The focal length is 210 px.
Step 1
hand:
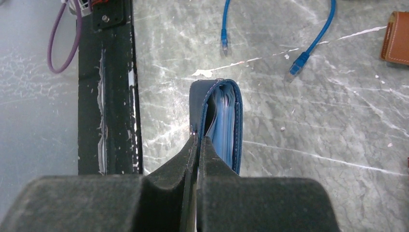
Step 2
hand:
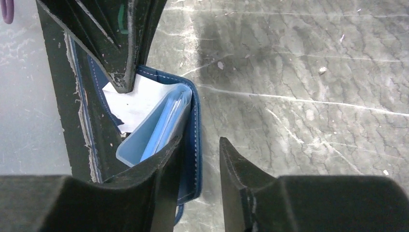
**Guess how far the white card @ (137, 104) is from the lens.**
~6.5 inches

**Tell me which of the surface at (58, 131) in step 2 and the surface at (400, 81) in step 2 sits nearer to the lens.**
the surface at (400, 81) in step 2

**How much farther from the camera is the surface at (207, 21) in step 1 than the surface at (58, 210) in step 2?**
13.2 inches

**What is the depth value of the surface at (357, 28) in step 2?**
~6.8 inches

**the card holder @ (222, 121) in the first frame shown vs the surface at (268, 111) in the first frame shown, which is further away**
the surface at (268, 111) in the first frame shown

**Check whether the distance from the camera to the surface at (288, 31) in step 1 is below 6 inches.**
no

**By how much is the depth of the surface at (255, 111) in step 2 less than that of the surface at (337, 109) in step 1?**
3.2 inches

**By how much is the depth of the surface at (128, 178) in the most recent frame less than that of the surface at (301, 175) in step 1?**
8.1 inches

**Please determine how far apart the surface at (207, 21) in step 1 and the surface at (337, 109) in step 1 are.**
~9.9 inches

